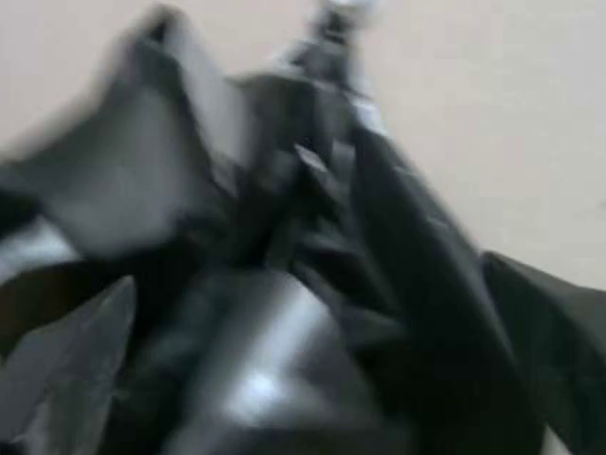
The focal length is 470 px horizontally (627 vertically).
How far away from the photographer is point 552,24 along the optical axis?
245 millimetres

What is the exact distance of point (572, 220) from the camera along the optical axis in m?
0.25

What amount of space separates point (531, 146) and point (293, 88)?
132 millimetres

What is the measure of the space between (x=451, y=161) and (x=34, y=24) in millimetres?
417

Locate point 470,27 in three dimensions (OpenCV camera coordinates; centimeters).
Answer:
(9.1, -8.2, 26.3)

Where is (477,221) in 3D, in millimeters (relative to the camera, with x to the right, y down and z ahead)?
(96, -3, 267)

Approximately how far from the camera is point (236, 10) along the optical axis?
0.33 metres

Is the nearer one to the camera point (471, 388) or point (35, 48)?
point (471, 388)

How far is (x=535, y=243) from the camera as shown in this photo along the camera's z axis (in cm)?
25.4

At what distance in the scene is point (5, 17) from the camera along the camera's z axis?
1.577 feet

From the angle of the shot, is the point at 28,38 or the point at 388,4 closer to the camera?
the point at 388,4

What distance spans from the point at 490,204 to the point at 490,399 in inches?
3.08

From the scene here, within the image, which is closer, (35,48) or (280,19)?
(280,19)

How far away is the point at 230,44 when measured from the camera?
1.102 feet

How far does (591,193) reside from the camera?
241 millimetres

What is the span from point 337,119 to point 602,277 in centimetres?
15.0

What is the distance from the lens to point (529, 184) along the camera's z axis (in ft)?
0.83
